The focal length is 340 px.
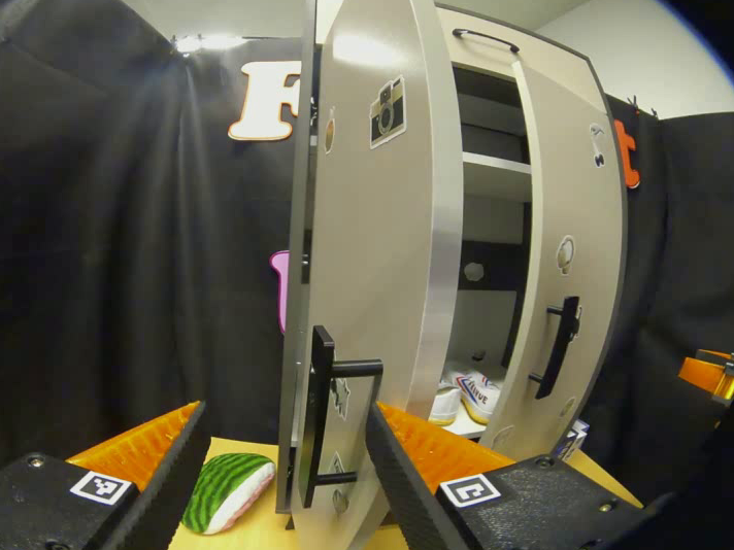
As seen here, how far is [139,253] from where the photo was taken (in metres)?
0.578

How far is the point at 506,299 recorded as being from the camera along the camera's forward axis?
753 millimetres

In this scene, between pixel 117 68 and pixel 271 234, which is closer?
pixel 117 68

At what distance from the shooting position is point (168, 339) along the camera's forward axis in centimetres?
73.5

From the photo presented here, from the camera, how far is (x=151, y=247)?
0.629 meters

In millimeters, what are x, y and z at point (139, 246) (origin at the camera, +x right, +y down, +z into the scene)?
(-477, -66, 576)

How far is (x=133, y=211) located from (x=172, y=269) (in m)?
0.273

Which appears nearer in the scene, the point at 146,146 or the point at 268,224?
the point at 146,146

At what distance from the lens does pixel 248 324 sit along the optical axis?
1006mm

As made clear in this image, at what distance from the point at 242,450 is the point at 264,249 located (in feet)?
2.526

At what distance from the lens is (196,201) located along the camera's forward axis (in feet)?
2.812

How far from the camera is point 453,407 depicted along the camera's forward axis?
19.65 inches

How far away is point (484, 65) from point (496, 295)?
1.807ft

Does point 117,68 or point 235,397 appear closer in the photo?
point 117,68

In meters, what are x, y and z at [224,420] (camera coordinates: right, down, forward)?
(-0.507, 0.643, 1.055)

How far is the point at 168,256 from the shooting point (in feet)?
2.402

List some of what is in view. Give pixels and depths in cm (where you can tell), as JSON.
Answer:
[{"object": "tall pale shoe cabinet", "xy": [489, 42], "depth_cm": 36.8}, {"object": "green striped watermelon-slice toy", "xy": [226, 493]}]

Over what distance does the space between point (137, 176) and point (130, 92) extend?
207 mm
